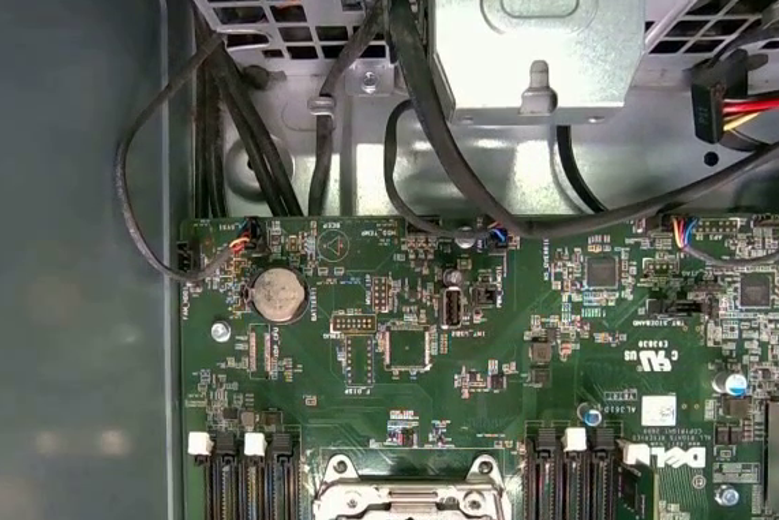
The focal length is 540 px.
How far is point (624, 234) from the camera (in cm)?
20.6
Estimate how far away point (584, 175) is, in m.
0.22
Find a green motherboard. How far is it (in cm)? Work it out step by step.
Position in the image: (388, 347)
Edges: (190, 434), (766, 434)
Size in pixels = 766 - 190 = 576 px
Actual size: about 21.8 cm
Distance = focal length * actual size / size in pixels = 540 * 21.8 / 576 = 20.4 cm
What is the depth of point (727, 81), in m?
0.16
